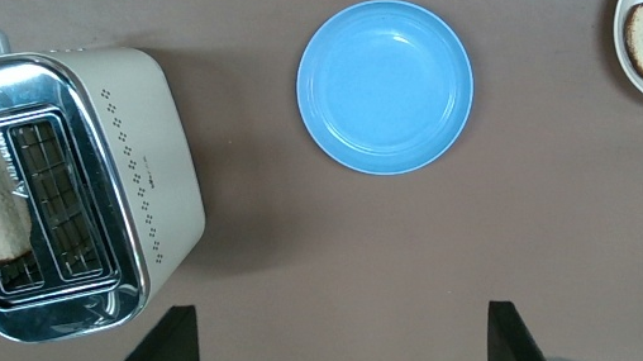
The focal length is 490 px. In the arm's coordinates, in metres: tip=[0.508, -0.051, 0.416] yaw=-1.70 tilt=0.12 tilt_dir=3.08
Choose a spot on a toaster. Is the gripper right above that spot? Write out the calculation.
Toaster: at (85, 128)
Spot straight below the gripper: (365, 107)
Gap right in the image: about -0.224 m
Gap up in the image: about 0.017 m, after correcting for the viewing angle (in raw pixels, the point is below the landing spot)
Image right, in the arm's axes = (cos(yaw), sin(yaw)) = (cos(-1.70), sin(-1.70)) = (-0.129, -0.992)
Image up, in the arm's axes = (-sin(yaw), cos(yaw)) = (0.992, -0.129)
Move = gap right * image right + gap up * image up = -0.224 * (-0.129, -0.992) + 0.017 * (0.992, -0.129) = (0.046, 0.220) m
Target = tip + move = (0.508, -0.051) + (0.046, 0.220) = (0.554, 0.169) m
Length of the move = sqrt(0.046^2 + 0.220^2) = 0.225 m
Lined up (within 0.02 m)? 0.225 >= 0.02, so no
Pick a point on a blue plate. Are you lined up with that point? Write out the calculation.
Blue plate: at (386, 85)
Spot straight below the gripper: (365, 107)
Gap right in the image: about 0.026 m
Gap up in the image: about 0.025 m
Image right, in the arm's axes = (cos(yaw), sin(yaw)) = (cos(-1.70), sin(-1.70)) = (-0.129, -0.992)
Image up, in the arm's axes = (-sin(yaw), cos(yaw)) = (0.992, -0.129)
Move = gap right * image right + gap up * image up = 0.026 * (-0.129, -0.992) + 0.025 * (0.992, -0.129) = (0.021, -0.029) m
Target = tip + move = (0.508, -0.051) + (0.021, -0.029) = (0.529, -0.080) m
Length of the move = sqrt(0.021^2 + (-0.029)^2) = 0.036 m
Lined up (within 0.02 m)? 0.036 >= 0.02, so no
